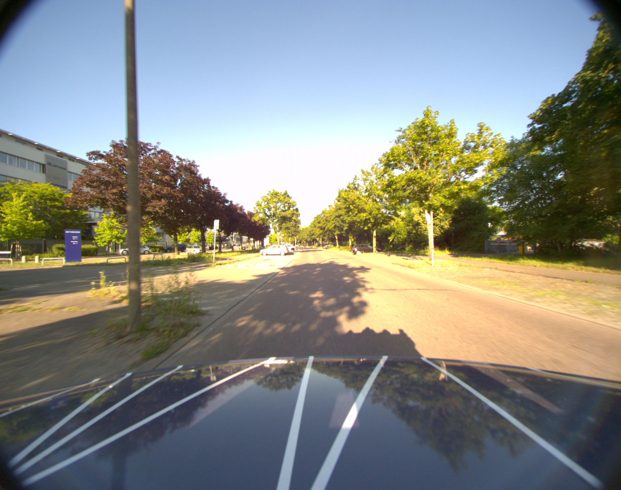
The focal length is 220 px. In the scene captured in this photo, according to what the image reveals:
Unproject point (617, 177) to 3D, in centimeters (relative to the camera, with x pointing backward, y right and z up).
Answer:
(-979, 1370, 312)

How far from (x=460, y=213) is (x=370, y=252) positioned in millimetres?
12148

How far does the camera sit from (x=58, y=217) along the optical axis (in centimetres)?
3413

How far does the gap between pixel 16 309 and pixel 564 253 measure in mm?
25091

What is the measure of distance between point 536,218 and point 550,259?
9.63 feet

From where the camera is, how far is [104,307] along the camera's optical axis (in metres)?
5.69

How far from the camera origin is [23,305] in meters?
5.72

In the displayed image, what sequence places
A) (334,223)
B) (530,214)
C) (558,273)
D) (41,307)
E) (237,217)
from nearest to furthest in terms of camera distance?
(41,307), (558,273), (530,214), (237,217), (334,223)

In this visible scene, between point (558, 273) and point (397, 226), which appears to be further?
point (397, 226)

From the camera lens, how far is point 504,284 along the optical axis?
337 inches

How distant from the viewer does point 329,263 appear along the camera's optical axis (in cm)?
1846

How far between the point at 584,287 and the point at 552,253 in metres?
9.19

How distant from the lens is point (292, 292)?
25.0ft

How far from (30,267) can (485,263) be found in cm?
3140

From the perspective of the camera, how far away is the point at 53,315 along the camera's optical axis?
16.2ft

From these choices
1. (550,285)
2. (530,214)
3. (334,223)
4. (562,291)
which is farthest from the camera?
(334,223)

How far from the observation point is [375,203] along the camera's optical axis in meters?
25.6

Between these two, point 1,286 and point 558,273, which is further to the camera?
point 558,273

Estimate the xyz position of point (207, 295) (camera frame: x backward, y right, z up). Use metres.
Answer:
(-7.26, -3.46, -1.61)

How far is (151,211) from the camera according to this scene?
19130 mm

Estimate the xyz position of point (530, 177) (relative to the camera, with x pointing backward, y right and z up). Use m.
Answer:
(-15.10, 15.14, 4.82)

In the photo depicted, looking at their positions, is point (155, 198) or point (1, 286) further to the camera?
point (155, 198)

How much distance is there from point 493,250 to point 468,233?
3.86 meters
